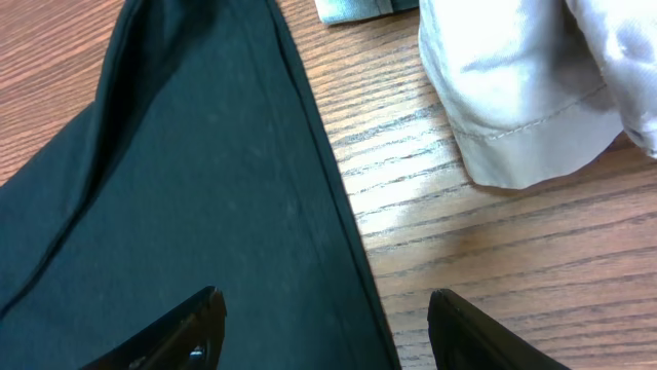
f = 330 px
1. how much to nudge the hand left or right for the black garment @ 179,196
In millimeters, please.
85 mm to the left
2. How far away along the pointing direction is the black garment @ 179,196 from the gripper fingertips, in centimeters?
10.0 cm
